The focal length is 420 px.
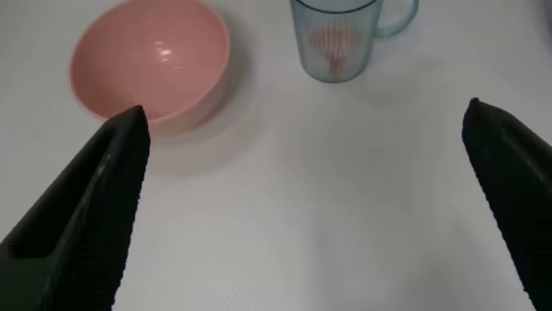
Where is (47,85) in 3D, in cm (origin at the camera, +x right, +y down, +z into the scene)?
(-25.1, -7.7, 45.9)

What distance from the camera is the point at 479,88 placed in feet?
1.327

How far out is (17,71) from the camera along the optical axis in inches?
18.60

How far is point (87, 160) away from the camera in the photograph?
0.092 m

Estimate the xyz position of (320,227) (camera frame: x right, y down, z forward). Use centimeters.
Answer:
(3.8, 6.1, 36.2)

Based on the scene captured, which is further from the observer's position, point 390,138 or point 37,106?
point 37,106

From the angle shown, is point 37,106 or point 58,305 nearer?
point 58,305

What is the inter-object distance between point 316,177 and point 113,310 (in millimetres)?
203

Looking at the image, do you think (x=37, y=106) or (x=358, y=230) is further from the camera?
(x=37, y=106)

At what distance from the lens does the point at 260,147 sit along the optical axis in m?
0.401

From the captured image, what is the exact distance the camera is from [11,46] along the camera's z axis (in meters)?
0.490

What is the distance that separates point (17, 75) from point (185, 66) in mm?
201

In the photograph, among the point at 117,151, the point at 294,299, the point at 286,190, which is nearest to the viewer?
the point at 117,151

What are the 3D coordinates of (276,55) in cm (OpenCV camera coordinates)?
(0.0, -10.6, 44.6)

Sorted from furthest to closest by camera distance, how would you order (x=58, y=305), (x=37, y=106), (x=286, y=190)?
(x=37, y=106) > (x=286, y=190) > (x=58, y=305)

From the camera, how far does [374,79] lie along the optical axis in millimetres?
421

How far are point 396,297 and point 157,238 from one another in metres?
0.204

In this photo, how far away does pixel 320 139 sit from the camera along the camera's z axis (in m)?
0.398

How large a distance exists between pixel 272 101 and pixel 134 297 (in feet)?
0.708

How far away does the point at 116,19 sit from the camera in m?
0.408

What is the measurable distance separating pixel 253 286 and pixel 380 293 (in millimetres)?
101

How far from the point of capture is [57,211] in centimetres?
8.2

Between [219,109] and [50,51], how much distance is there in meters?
0.225
